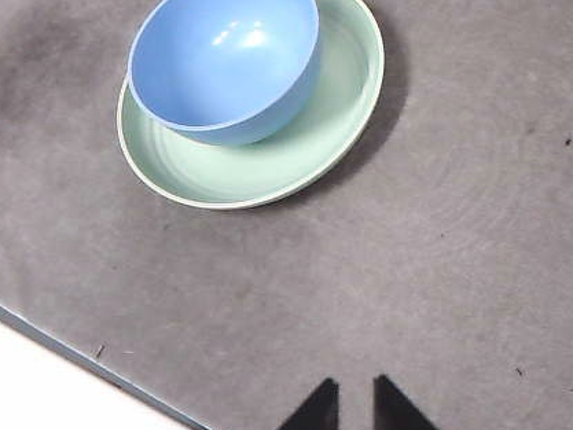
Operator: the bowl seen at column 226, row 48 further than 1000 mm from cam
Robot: No.
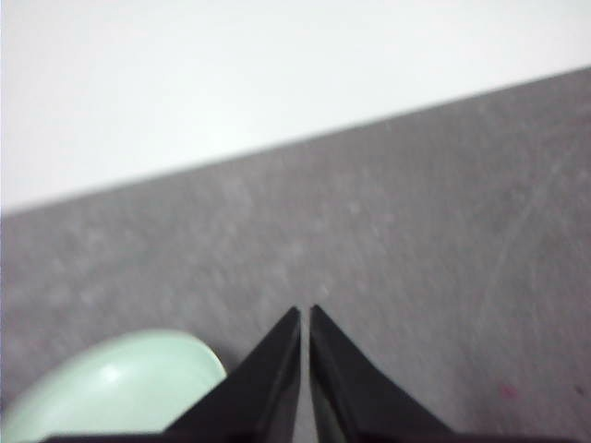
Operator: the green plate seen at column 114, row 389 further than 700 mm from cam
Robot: No.
